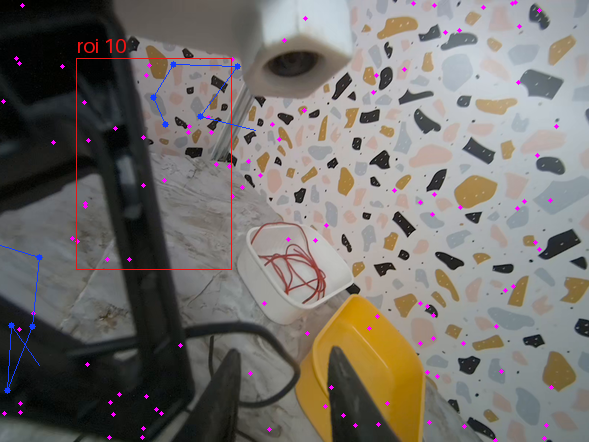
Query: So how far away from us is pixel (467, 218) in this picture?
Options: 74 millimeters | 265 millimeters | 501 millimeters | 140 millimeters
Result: 501 millimeters
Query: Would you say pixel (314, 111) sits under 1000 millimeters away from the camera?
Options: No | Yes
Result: Yes
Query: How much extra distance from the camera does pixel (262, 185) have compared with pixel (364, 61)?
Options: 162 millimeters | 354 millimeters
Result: 162 millimeters
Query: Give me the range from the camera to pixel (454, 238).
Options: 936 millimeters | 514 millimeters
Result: 514 millimeters
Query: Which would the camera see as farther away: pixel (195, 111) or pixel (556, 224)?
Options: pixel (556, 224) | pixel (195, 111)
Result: pixel (195, 111)
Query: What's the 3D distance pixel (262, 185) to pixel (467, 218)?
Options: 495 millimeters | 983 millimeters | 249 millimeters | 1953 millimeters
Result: 495 millimeters
